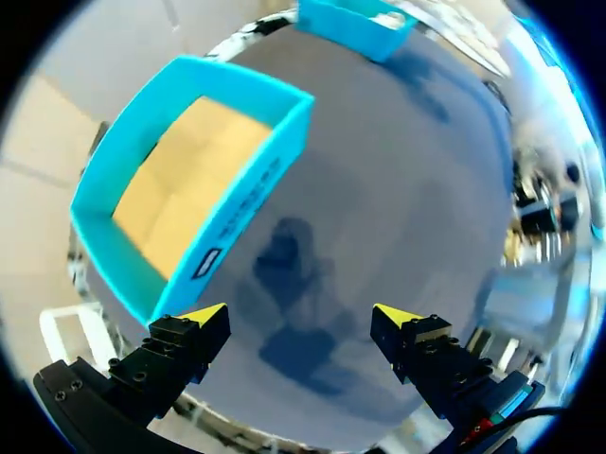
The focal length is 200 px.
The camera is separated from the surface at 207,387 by 0.30 meters.
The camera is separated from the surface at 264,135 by 0.35 meters.
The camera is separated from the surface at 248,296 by 0.33 meters.
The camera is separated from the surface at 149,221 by 0.32 meters.
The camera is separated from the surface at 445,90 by 0.42 meters.
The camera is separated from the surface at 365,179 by 0.36 meters.
